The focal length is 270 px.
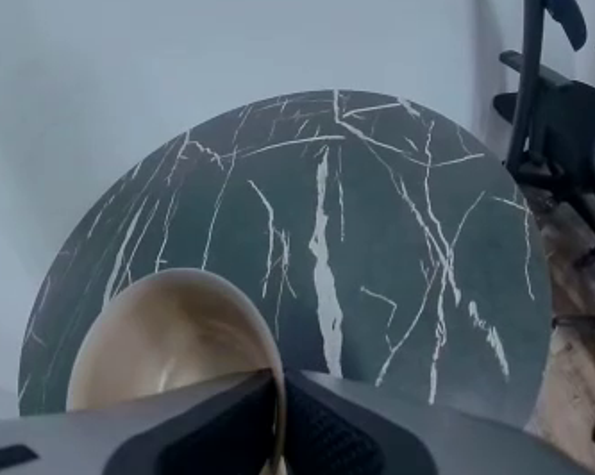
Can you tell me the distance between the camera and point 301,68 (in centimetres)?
62.0

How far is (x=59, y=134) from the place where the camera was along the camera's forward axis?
50.3cm

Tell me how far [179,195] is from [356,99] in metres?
0.371

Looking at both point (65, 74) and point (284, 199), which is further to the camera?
point (65, 74)

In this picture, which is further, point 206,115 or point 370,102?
point 206,115

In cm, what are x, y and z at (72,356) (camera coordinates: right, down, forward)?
(-31.2, 16.8, 28.6)

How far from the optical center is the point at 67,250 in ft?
1.520

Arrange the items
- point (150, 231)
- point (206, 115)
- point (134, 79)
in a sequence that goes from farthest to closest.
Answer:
point (206, 115) → point (134, 79) → point (150, 231)

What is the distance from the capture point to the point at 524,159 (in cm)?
78.1

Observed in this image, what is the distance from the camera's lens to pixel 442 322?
0.208 meters

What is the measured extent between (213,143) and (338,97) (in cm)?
27.2

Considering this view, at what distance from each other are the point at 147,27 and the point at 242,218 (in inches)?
19.87

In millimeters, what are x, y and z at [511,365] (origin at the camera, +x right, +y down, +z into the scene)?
(168, 98, 170)

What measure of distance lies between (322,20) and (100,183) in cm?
71.5

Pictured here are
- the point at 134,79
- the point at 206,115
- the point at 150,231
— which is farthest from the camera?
the point at 206,115

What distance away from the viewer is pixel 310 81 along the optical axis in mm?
650

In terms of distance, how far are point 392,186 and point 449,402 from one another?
0.763ft

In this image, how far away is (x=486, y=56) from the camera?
717 mm

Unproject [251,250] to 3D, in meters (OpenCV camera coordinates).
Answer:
(-0.055, 0.016, 0.314)

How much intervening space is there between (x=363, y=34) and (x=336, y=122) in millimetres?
384

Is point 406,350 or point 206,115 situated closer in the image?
point 406,350

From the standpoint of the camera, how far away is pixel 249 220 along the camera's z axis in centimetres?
34.6

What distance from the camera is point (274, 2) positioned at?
19.51 inches
